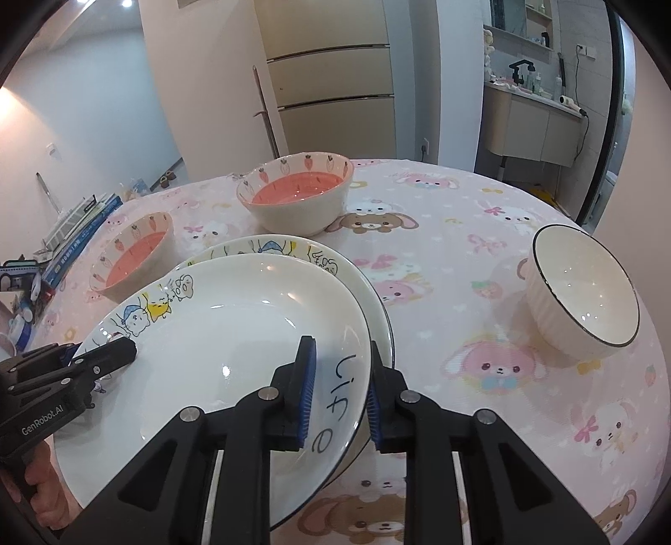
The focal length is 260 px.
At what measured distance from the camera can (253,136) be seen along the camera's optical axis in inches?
56.71

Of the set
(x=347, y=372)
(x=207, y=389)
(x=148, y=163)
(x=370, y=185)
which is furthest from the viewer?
(x=148, y=163)

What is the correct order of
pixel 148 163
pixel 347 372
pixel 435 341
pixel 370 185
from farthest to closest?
pixel 148 163 > pixel 370 185 > pixel 435 341 > pixel 347 372

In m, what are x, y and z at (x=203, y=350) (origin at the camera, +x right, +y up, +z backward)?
(-0.089, -0.048, -0.155)

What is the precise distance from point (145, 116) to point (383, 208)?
11.439 feet

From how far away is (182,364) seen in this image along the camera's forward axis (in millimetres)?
148

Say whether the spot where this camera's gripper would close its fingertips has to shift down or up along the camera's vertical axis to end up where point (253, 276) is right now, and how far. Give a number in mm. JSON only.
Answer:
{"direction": "up", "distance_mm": 39}

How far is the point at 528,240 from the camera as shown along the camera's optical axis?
0.743 feet

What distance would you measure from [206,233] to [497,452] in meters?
0.343

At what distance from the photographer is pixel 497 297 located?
0.614ft

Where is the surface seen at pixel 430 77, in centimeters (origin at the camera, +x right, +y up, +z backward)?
(50.0, 104.8, -96.0)

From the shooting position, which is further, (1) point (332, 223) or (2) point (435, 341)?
(1) point (332, 223)

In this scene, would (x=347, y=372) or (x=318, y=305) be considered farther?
(x=318, y=305)

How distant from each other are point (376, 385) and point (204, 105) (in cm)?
187.2

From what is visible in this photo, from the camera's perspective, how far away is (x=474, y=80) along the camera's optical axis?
82.2 cm

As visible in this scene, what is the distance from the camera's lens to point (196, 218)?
0.333 m

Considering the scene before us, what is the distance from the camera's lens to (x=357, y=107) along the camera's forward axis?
94.3 cm

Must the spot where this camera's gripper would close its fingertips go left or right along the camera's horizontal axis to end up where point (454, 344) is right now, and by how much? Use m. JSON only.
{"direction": "right", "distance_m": 0.086}

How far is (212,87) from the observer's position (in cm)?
115.8

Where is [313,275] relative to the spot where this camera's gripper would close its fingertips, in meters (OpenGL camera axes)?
(-0.013, 0.039, -0.023)

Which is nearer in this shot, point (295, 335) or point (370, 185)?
point (295, 335)

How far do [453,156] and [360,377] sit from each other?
1.429m

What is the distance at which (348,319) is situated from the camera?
125 millimetres

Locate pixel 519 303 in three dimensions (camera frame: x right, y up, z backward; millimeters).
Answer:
(159, -20, -179)

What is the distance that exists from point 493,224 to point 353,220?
163 mm

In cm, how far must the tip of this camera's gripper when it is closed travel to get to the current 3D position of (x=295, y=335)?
3.2

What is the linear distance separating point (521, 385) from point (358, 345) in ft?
0.435
